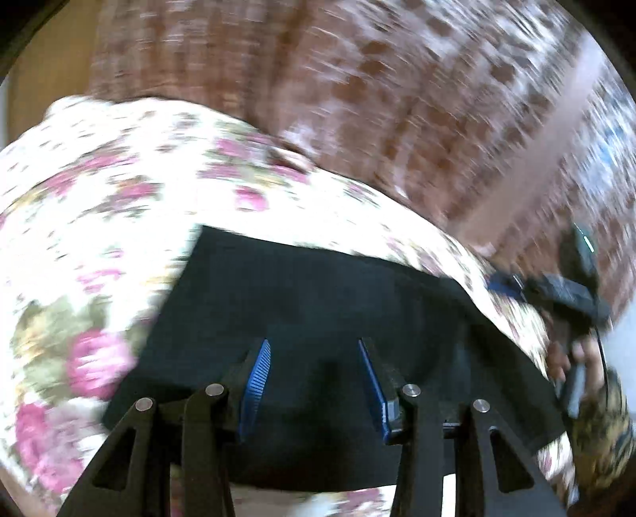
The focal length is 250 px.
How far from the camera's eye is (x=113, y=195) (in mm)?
203

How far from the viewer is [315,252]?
0.242 metres

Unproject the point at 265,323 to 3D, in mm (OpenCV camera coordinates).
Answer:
(-36, 36, 181)

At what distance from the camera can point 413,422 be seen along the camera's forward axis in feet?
0.202

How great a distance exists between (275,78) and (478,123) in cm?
38.9

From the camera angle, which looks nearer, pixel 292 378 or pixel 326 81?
pixel 292 378

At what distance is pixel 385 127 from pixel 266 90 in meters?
0.235

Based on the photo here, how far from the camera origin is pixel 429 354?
0.218 metres

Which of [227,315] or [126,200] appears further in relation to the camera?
[126,200]

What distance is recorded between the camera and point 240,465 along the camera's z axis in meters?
0.113

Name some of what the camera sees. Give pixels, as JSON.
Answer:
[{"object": "floral bedspread", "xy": [99, 223]}]

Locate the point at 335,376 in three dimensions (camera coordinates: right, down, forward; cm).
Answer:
(1.7, 7.4, 17.1)

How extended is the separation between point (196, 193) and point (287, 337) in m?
0.207

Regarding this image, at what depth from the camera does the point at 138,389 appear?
11.5 centimetres

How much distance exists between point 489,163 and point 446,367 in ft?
1.421

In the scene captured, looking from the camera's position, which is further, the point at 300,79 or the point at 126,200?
the point at 300,79

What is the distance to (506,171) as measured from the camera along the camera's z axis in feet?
1.192

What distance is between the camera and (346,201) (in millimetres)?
375
